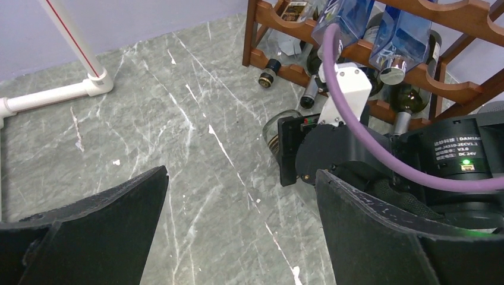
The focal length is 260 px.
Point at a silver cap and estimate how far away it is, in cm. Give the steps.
Location: (393, 73)
Edge pixels: (392, 57), (392, 84)
Apparent span = 84 - 57 = 27 px
Physical span ≈ 4.0 cm
Depth = focal length · physical span / apparent span = 260 · 4.0 / 27 = 38.5 cm
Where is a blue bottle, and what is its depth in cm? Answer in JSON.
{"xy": [347, 13], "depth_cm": 40.5}
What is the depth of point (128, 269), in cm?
10.3
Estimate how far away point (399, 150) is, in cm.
23.2
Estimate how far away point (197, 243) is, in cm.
40.8
